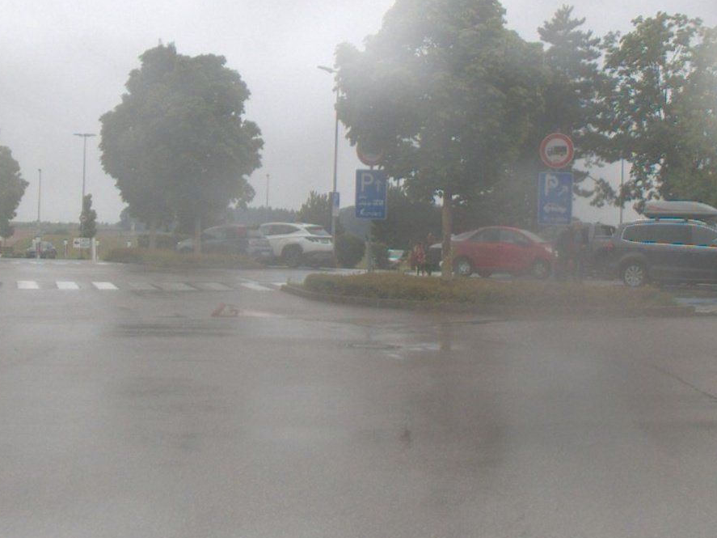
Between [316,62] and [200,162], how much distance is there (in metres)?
18.9

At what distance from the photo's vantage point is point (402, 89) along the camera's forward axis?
75.2ft

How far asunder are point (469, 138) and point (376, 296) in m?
3.25

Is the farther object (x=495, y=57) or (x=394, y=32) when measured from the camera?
(x=394, y=32)

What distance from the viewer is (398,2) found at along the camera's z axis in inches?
981

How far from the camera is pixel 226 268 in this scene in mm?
42825

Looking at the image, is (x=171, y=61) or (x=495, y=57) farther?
(x=171, y=61)

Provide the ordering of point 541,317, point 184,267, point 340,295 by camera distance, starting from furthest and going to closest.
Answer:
point 184,267 > point 340,295 > point 541,317

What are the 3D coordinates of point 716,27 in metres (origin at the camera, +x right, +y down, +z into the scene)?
(21.27, -13.75, 78.93)

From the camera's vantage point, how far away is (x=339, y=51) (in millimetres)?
24681

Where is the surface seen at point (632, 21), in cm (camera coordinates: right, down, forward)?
(1604, -1385, 7740)

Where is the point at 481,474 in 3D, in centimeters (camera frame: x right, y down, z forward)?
(72, 116, 790)

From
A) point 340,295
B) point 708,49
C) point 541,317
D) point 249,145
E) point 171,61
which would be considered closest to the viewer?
point 541,317

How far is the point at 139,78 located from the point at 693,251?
27055 mm

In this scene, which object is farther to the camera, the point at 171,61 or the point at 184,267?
the point at 171,61

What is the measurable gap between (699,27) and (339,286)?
183 feet

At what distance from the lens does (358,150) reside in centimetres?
2461

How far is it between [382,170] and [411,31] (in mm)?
2608

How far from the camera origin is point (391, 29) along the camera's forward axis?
2499 centimetres

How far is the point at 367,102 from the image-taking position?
23945 millimetres

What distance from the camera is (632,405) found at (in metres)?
10.9

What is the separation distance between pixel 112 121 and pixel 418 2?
32177 mm

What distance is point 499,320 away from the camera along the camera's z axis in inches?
881
